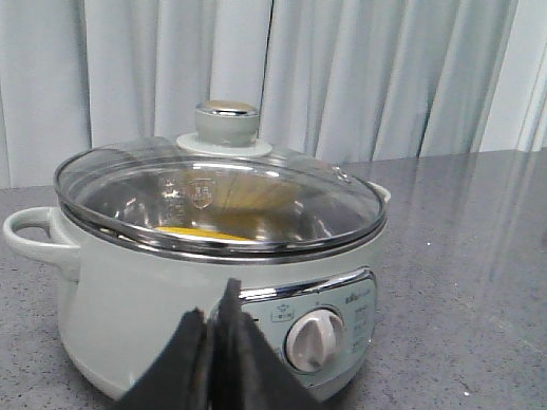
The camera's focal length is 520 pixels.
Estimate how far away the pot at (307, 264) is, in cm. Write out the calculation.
Physical size ≈ 23.3 cm
Edge pixels: (10, 247), (380, 251)
Size in pixels = √((380 − 10)² + (251 − 247)²) = 370 px
Distance = focal length × physical size ÷ size in pixels = 520 × 23.3 ÷ 370 = 32.7 cm
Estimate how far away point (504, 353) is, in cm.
44.6
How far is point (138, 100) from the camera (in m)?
0.793
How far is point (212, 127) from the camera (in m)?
0.356
